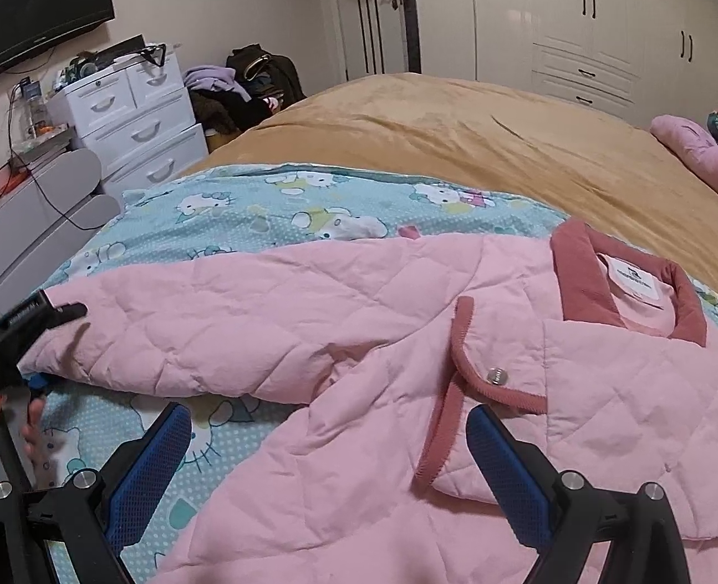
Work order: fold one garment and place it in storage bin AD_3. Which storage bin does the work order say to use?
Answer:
The work order says to use storage bin AD_3.
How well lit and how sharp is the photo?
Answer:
The room is lit well enough to see clearly, and the picture is reasonably sharp, though a little soft in the background.
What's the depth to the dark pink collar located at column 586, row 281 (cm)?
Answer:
Approx. 27.9 cm
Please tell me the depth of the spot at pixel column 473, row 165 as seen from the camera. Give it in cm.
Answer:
Approx. 53.0 cm
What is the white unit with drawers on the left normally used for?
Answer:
Storing clothes and small belongings
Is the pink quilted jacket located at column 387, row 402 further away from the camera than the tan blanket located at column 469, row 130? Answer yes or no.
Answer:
No
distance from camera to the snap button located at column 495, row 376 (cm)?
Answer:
Approx. 21.1 cm
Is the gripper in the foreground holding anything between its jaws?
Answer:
No, its two jaws are wide open with nothing gripped between them.
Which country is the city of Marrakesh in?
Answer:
Morocco
